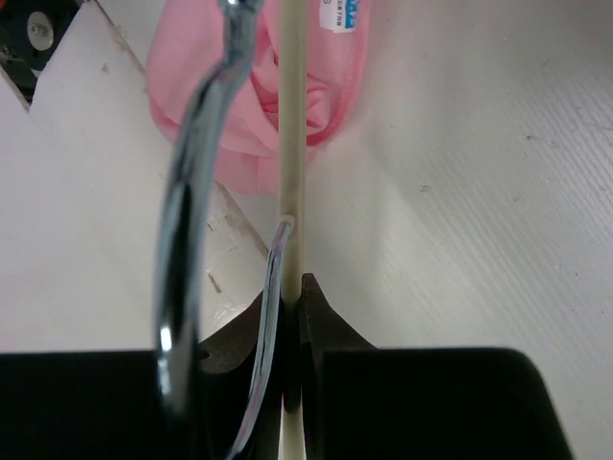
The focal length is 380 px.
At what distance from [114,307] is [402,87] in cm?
31.1

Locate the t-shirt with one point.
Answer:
[251, 123]

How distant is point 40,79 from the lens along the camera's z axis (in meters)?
0.33

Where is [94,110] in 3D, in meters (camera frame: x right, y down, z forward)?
(-0.177, -0.101, 0.309)

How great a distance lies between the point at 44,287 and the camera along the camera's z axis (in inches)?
15.24

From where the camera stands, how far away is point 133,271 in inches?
13.02

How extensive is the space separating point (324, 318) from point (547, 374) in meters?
0.20

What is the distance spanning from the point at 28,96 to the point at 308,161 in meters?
0.28

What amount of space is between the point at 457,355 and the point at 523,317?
8.69 inches

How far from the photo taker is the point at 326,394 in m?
0.03

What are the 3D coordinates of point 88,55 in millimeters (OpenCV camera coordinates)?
(-176, -142, 299)

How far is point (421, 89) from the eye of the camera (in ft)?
0.71

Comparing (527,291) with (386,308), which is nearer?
(527,291)

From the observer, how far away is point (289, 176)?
0.12 meters

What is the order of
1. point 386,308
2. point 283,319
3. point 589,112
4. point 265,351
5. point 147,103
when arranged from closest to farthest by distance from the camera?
point 265,351
point 283,319
point 589,112
point 386,308
point 147,103

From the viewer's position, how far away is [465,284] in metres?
0.23

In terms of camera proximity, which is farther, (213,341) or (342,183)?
(342,183)

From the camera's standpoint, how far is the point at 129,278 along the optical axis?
13.17 inches
